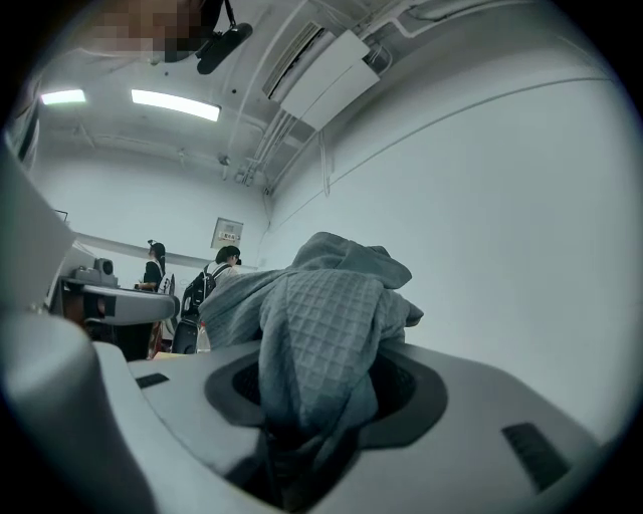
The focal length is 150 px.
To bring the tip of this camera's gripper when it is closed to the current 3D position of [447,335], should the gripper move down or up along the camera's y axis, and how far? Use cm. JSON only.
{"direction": "down", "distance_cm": 28.2}

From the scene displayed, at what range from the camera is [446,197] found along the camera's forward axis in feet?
1.97

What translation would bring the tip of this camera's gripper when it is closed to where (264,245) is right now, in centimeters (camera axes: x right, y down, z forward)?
(-113.6, -32.1, 267.1)

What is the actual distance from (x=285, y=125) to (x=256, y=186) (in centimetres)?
149.4

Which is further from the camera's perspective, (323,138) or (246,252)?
(246,252)

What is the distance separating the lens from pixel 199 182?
6.850 ft

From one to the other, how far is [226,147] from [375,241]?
2822 mm

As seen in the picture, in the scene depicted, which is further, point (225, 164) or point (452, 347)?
point (225, 164)

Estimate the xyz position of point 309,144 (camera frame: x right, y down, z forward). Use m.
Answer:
(-0.206, -1.621, 1.825)

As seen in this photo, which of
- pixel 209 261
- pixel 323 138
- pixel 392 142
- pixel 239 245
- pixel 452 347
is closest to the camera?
pixel 452 347

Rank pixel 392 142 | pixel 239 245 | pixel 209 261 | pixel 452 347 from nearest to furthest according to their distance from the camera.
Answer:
pixel 452 347 → pixel 392 142 → pixel 209 261 → pixel 239 245

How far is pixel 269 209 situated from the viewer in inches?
114.72

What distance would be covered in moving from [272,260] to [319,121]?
1.99 m

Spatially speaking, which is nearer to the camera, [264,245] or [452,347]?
[452,347]

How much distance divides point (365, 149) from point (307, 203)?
860mm

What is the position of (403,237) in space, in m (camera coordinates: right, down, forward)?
(0.431, -0.121, 0.774)

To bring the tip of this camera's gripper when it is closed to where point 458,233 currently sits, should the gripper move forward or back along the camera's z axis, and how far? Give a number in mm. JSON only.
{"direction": "forward", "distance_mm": 444}

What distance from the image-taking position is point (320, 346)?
62mm

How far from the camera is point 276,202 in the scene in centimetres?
273.6

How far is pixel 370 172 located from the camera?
1031 millimetres

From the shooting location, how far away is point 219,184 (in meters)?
2.32

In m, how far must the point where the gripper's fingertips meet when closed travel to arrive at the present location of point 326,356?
0.05

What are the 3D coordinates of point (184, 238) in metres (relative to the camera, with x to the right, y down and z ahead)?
(-2.279, -0.343, 1.941)

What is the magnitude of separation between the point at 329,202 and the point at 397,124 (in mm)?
878

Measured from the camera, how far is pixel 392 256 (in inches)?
31.93

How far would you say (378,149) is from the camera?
3.254 feet

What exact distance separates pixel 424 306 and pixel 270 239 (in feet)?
8.34
